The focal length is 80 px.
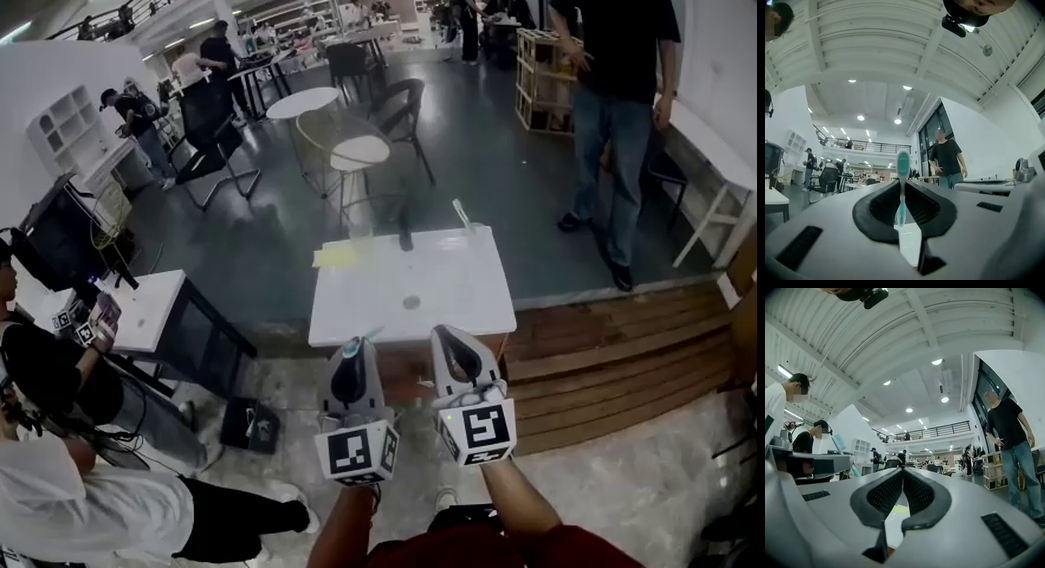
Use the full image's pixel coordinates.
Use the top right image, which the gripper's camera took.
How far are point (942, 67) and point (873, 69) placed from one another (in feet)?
3.887

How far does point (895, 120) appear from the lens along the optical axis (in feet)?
19.027

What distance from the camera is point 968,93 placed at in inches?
62.63

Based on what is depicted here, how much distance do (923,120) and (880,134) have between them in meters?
3.757

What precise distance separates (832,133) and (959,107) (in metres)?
8.858

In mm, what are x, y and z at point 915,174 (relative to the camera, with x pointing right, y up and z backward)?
(675, -2254, -5188)

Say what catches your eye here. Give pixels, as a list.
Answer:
- teal toothbrush [902, 188]

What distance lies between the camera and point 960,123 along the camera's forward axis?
250.8cm

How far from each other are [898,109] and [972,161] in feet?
13.899

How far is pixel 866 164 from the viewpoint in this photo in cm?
605.5

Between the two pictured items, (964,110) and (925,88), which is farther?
(964,110)

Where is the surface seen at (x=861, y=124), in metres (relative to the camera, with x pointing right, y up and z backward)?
(-3.652, 1.302, -6.274)

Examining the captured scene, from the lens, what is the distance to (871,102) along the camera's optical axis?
16.371 feet

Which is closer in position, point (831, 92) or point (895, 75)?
point (895, 75)

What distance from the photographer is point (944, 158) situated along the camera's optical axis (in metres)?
1.324

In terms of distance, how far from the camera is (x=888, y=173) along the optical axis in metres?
6.909

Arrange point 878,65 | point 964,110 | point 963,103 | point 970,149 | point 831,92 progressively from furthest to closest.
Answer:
point 831,92
point 964,110
point 970,149
point 963,103
point 878,65

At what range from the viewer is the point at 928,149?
4905 mm
